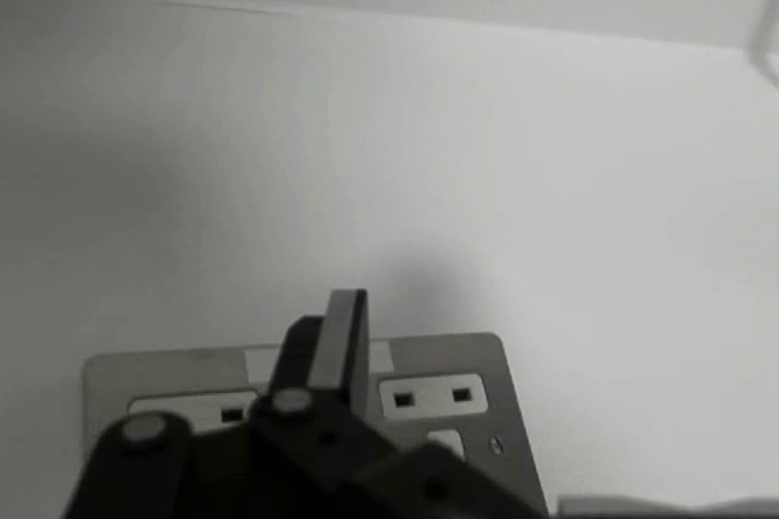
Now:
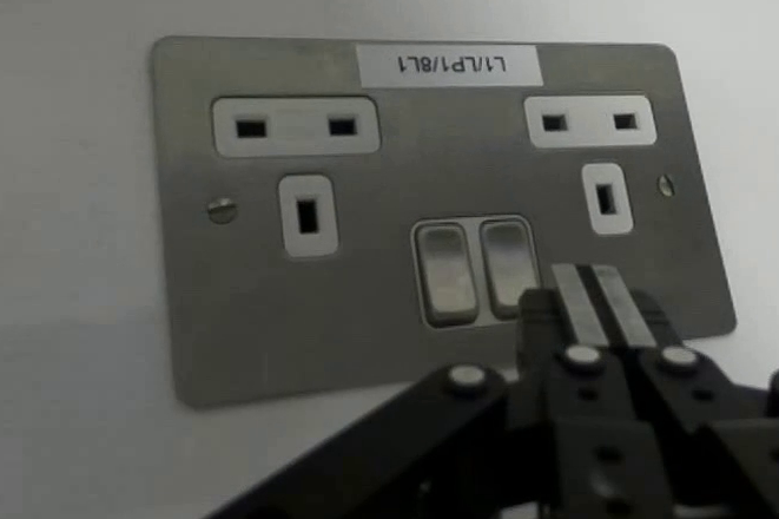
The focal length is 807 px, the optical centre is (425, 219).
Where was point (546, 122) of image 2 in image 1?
[397, 399]
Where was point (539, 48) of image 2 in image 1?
[390, 342]
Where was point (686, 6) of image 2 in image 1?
[509, 301]
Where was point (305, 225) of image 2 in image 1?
hidden
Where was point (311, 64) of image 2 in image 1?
[209, 367]
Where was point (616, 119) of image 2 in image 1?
[455, 394]
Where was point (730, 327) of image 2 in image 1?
out of view
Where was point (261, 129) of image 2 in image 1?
hidden
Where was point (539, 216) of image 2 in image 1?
hidden
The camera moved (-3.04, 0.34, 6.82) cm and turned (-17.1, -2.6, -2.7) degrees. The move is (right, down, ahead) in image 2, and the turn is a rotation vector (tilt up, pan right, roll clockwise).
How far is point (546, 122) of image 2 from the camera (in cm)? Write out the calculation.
In image 1: (397, 399)
Lens distortion: small
With the camera's turn undone = (397, 399) rotated by (17.1, 2.6, 2.7) degrees = (431, 155)
Parallax in x = 431 − 546 = -115 px
Pixels from centre = 431 − 425 = 6 px
Depth = (focal length × move right − pixels from centre × move ahead) ÷ parallax = (807 × (-3.04) − 6 × 6.82) ÷ (-115) = (-2453.28 − 40.92) ÷ (-115) = -2494.2 ÷ (-115) = 21.7 cm
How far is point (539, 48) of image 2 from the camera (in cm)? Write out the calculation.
In image 1: (390, 342)
Lens distortion: small
With the camera's turn undone = (390, 342) rotated by (17.1, 2.6, 2.7) degrees = (427, 98)
Parallax in x = 427 − 539 = -112 px
Pixels from centre = 427 − 425 = 2 px
Depth = (focal length × move right − pixels from centre × move ahead) ÷ parallax = (807 × (-3.04) − 2 × 6.82) ÷ (-112) = (-2453.28 − 13.64) ÷ (-112) = -2466.92 ÷ (-112) = 22.0 cm
